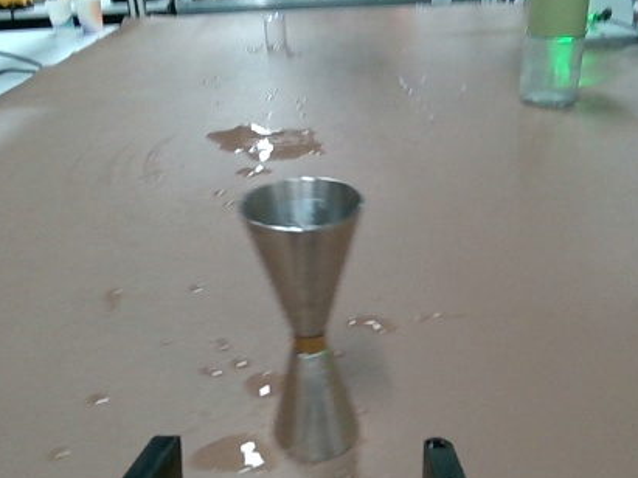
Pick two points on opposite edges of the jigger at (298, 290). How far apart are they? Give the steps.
Actual size ≈ 12.6 cm
Endpoints: (296, 456), (301, 177)
Size in the image = √((301 − 296)² + (456 − 177)²) = 279 px
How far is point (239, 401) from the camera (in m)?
0.304
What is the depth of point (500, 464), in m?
0.263
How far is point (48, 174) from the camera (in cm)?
60.9
